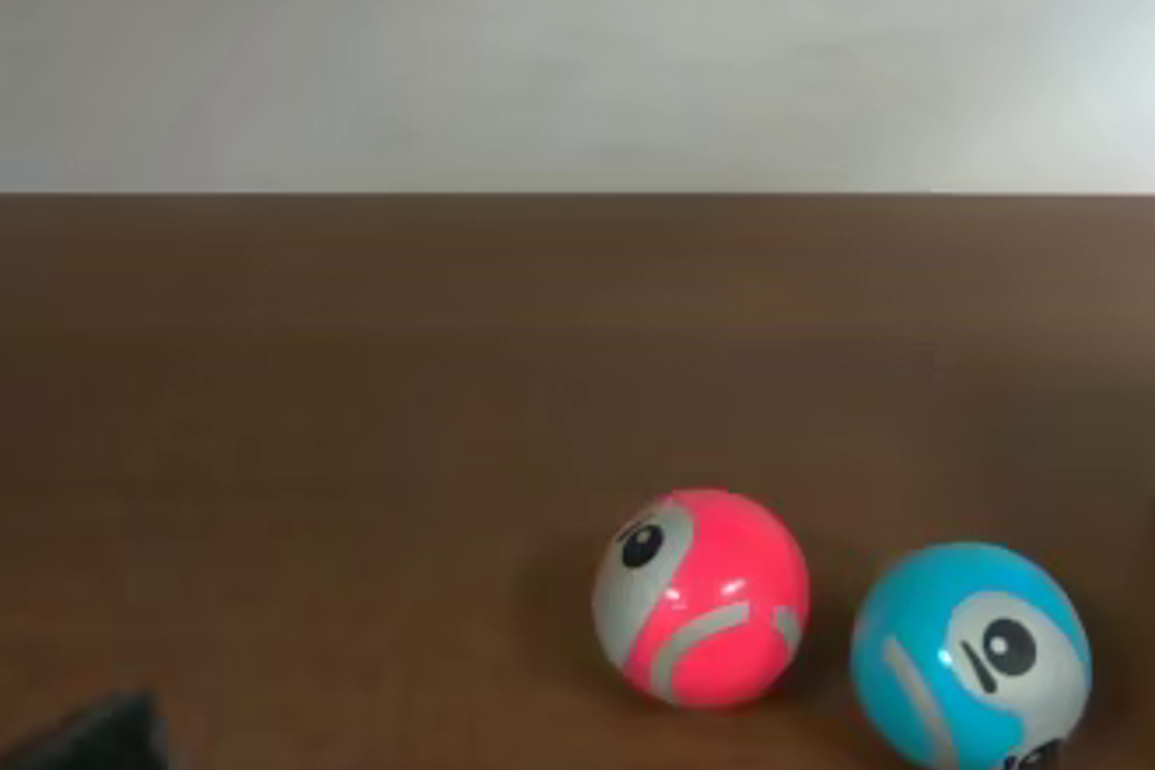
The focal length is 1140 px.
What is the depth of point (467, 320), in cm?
50.0
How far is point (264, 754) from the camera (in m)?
0.30
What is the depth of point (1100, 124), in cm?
61.8
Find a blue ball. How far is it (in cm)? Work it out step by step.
Location: (974, 656)
Opposite edges: (852, 661), (1090, 661)
Size in pixels = 1090 - 852 = 238 px
Real size: about 5.7 cm
Distance = focal length * real size / size in pixels = 1140 * 5.7 / 238 = 27.3 cm
